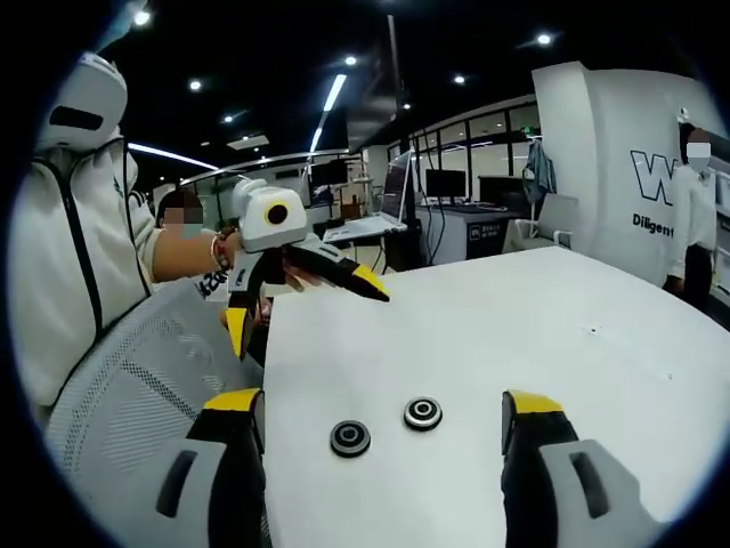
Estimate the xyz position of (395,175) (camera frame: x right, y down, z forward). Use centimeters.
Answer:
(6.9, -38.4, 82.2)

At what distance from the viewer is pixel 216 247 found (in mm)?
285

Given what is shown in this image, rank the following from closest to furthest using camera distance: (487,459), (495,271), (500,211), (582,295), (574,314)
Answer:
(487,459)
(574,314)
(582,295)
(495,271)
(500,211)

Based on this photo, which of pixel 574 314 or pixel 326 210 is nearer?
pixel 574 314

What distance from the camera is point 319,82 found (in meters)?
2.537

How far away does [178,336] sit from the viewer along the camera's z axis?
21.4 centimetres

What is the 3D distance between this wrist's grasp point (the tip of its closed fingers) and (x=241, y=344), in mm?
127

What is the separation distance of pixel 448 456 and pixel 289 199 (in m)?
0.320

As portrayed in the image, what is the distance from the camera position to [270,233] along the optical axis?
0.795 ft

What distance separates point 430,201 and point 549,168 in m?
1.511

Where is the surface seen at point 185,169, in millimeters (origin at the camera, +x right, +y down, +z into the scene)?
(-4305, -2504, 3735)

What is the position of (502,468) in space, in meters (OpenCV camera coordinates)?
(0.128, 0.191, 0.164)

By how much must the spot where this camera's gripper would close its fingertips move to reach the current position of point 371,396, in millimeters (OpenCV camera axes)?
(-11, 89, 163)

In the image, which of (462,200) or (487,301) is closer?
(487,301)

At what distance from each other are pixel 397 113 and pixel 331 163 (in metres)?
3.294

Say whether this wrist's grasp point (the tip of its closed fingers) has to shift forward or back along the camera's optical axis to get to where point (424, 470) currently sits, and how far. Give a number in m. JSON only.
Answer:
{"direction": "forward", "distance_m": 0.057}

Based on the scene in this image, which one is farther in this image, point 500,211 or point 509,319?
point 500,211

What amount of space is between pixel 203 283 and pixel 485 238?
2.230 meters

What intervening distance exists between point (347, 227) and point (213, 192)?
539.0 cm

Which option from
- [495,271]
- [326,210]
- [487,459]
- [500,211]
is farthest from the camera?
[326,210]

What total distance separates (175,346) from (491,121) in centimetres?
438.4

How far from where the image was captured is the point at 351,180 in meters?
3.880

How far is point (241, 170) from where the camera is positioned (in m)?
4.536

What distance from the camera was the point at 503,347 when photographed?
349mm

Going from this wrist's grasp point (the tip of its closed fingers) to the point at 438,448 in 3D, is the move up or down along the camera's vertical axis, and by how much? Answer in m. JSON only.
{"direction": "down", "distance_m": 0.117}

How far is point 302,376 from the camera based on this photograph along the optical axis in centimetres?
32.8

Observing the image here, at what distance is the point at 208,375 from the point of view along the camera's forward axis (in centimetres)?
23.2
